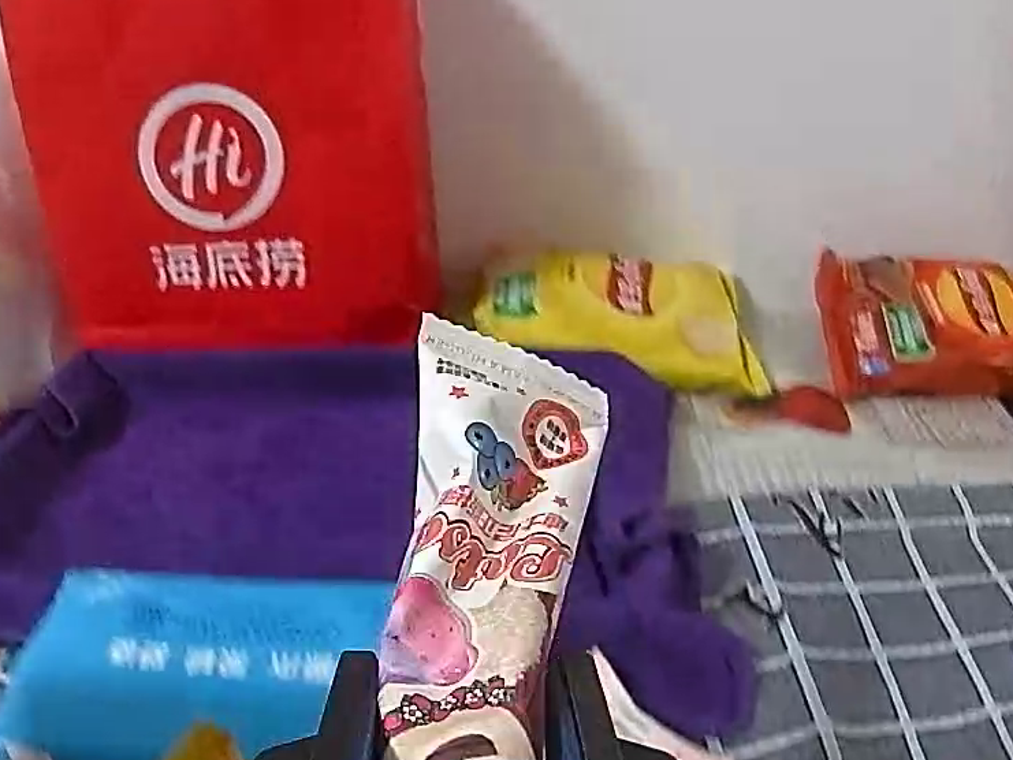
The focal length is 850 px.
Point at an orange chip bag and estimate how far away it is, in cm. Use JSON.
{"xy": [901, 327], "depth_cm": 48.4}
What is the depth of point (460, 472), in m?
0.127
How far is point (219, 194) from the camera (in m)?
0.432
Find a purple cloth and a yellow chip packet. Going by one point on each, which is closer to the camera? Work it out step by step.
Purple cloth: at (241, 462), depth ≈ 44.2 cm
Yellow chip packet: at (658, 315), depth ≈ 49.4 cm
Comparison: 44.2 < 49.4
Answer: purple cloth
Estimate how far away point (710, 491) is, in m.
0.413
